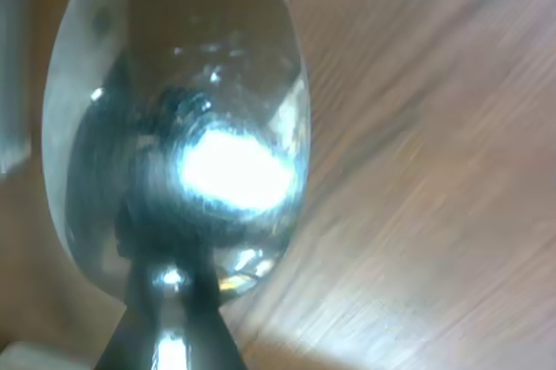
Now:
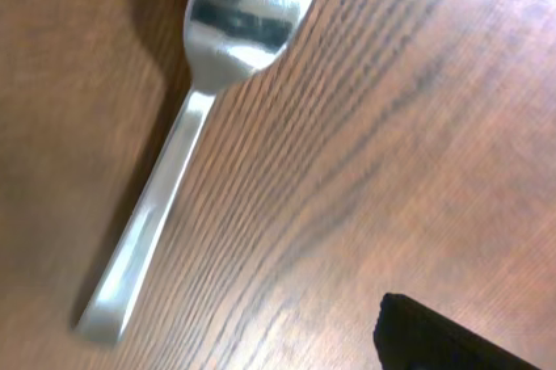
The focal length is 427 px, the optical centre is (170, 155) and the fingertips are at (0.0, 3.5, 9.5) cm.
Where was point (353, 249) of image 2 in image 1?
[400, 174]
